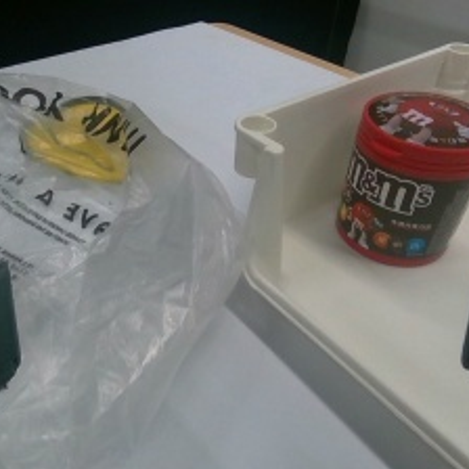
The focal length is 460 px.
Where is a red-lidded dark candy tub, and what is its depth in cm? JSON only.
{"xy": [413, 179], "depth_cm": 21.4}
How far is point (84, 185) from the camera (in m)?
0.30
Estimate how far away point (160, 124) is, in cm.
37.7
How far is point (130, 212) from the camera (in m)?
0.22
